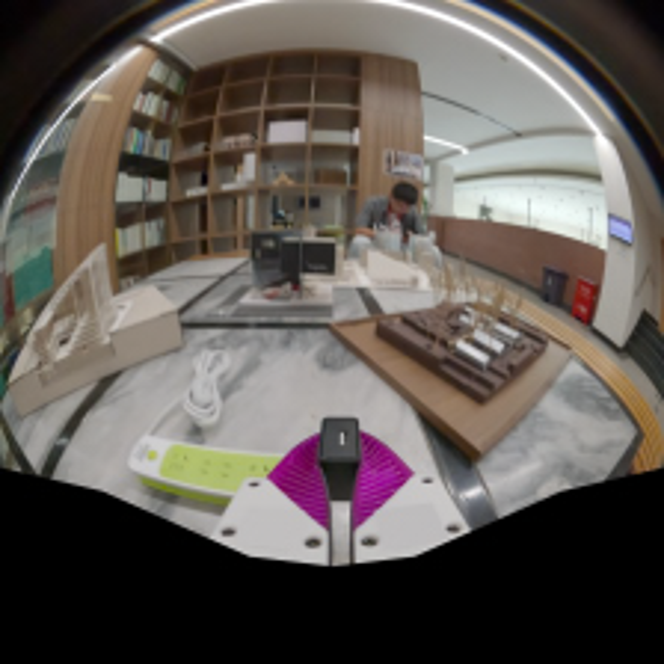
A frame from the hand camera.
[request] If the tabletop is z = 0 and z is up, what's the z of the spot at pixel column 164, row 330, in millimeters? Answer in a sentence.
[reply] It's 51 millimeters up.
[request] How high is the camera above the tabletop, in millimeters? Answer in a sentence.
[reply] The camera is at 256 millimeters.
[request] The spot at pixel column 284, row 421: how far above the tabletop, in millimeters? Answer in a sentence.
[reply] Its height is 0 millimeters.
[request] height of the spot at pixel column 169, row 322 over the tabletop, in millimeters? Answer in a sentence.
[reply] It's 64 millimeters up.
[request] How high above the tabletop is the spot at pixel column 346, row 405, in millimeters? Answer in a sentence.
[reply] It's 0 millimeters up.
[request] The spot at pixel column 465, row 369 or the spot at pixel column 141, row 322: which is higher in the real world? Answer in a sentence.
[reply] The spot at pixel column 141, row 322 is higher.
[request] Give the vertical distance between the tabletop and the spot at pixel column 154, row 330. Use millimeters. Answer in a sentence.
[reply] Its height is 59 millimeters.
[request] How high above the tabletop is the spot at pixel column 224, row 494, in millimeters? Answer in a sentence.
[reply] It's 29 millimeters up.
